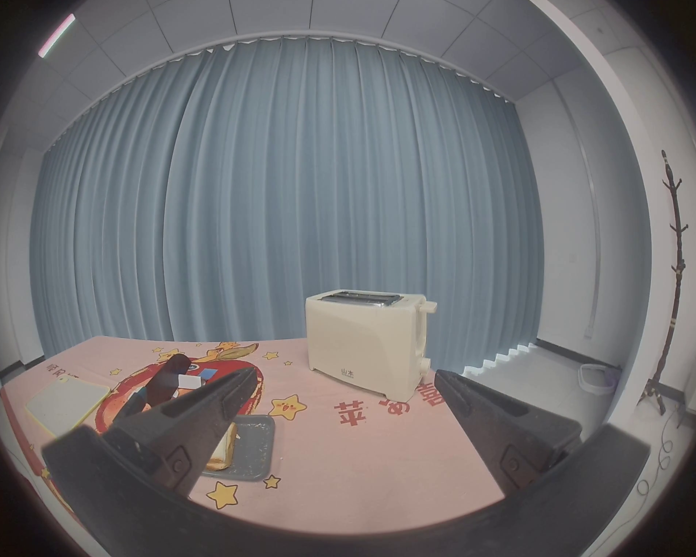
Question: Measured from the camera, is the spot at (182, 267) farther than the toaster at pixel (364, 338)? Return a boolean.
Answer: True

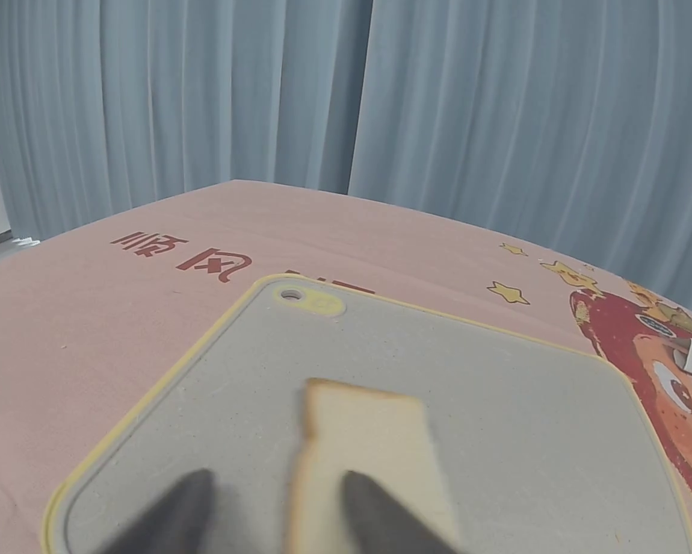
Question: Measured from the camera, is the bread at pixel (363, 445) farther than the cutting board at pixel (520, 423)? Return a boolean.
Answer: False

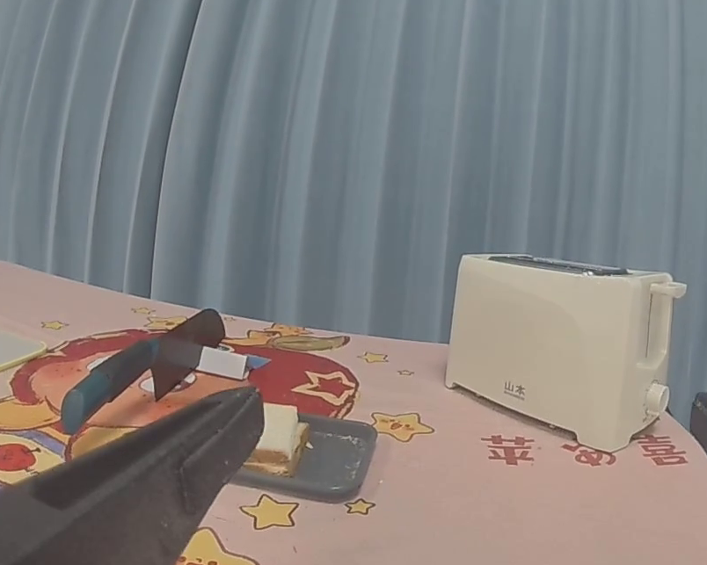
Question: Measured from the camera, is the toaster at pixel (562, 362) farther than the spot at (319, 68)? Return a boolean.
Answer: False

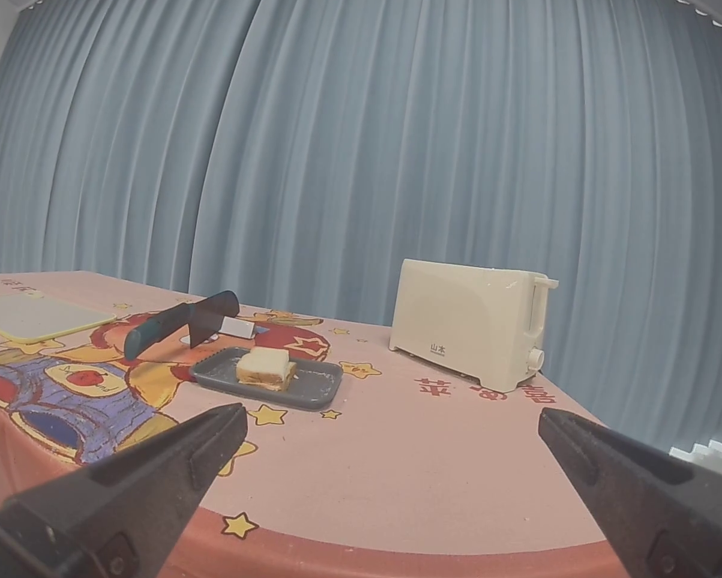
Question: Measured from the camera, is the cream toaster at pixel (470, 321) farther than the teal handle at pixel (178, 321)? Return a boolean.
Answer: True

